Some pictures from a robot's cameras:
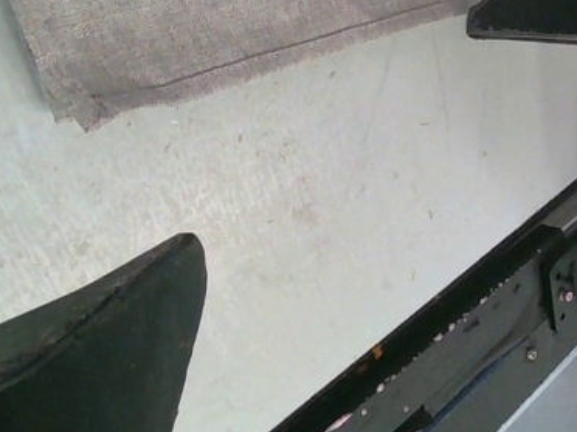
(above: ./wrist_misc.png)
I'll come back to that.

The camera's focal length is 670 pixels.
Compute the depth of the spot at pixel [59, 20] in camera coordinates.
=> around 0.262 m
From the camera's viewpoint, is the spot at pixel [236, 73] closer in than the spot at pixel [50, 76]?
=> no
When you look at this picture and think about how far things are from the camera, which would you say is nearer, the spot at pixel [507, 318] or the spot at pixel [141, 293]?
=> the spot at pixel [141, 293]
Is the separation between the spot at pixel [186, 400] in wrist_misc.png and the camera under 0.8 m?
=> yes
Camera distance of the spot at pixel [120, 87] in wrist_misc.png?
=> around 0.281 m
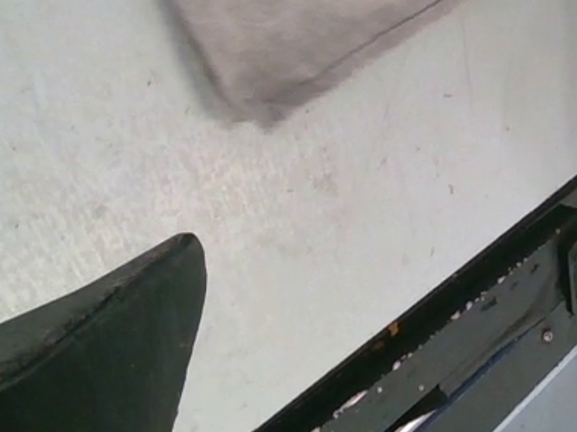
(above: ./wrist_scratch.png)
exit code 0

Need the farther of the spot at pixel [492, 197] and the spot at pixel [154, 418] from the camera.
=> the spot at pixel [492, 197]
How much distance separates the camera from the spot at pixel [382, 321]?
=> around 0.392 m
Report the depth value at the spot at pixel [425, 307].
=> around 0.414 m
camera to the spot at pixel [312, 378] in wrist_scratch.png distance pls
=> around 0.372 m
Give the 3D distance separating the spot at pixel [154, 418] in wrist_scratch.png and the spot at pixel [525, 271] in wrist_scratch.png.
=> around 0.384 m
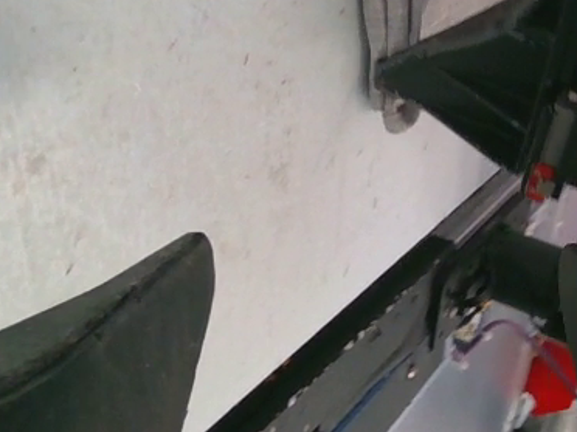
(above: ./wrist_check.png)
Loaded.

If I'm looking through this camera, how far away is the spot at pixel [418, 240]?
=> around 0.434 m
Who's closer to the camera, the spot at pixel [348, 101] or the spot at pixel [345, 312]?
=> the spot at pixel [348, 101]
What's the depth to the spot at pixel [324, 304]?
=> around 0.353 m
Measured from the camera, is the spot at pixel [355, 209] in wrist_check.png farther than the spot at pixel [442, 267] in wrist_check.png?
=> no
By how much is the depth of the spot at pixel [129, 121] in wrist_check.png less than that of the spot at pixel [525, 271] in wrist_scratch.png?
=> 0.254 m
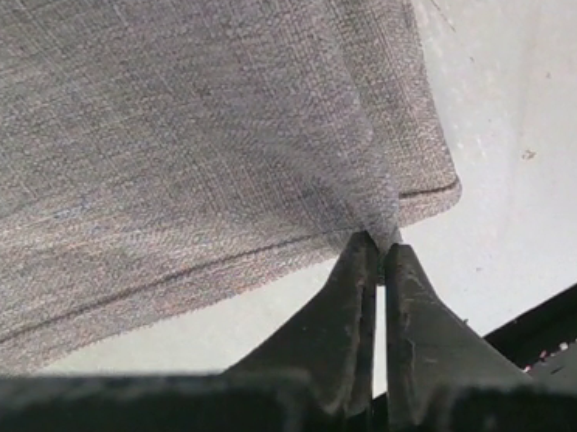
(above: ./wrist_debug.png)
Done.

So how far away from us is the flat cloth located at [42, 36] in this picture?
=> around 0.141 m
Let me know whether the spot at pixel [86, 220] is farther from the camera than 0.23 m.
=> no
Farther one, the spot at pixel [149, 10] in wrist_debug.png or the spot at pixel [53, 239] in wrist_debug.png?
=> the spot at pixel [53, 239] in wrist_debug.png
